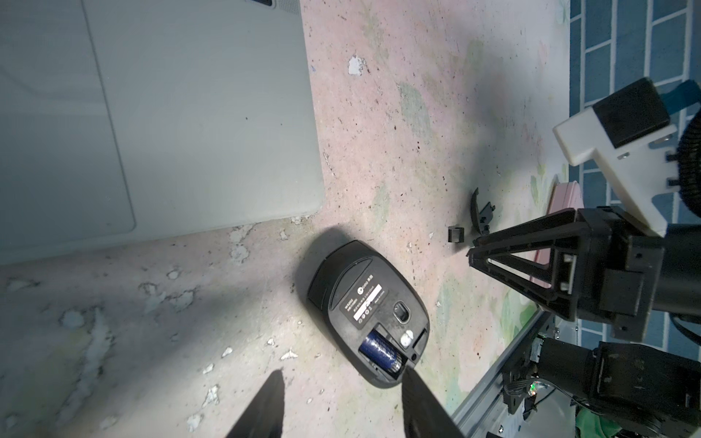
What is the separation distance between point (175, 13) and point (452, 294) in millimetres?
265

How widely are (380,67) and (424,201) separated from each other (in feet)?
0.33

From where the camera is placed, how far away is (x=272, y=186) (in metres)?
0.12

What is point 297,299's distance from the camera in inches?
5.49

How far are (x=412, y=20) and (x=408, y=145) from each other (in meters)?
0.09

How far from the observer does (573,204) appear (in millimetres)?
392

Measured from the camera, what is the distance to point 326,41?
0.14 metres

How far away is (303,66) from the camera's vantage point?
0.419 ft

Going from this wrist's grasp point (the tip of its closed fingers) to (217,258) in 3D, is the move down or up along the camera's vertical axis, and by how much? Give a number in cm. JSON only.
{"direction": "up", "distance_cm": 4.0}

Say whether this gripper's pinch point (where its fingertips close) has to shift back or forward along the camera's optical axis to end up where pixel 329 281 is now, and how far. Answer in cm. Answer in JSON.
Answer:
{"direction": "forward", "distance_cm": 3.7}

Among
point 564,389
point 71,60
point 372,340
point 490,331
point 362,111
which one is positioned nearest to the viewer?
point 71,60

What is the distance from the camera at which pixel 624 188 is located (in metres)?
0.15

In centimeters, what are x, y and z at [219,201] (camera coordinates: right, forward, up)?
(-5.3, 10.6, 1.3)

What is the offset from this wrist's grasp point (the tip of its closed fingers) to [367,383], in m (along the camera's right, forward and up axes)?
(0.018, 0.081, -0.050)

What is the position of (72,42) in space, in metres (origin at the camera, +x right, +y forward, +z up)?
(-0.085, 0.078, 0.058)

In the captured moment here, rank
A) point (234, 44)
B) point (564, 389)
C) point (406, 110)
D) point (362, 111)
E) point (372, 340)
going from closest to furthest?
point (234, 44) → point (372, 340) → point (362, 111) → point (406, 110) → point (564, 389)

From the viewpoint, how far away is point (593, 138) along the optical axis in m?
0.16

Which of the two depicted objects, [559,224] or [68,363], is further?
[559,224]

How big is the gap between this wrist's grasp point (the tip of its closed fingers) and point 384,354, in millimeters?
52

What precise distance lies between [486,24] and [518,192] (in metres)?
0.19

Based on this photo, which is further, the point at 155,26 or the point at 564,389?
the point at 564,389

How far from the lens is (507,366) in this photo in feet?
1.06

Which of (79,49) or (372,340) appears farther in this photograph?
(372,340)

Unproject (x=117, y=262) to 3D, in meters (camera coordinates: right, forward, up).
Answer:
(-0.086, 0.094, -0.010)

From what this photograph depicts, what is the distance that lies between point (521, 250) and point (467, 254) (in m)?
0.04

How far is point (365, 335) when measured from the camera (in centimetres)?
13.3
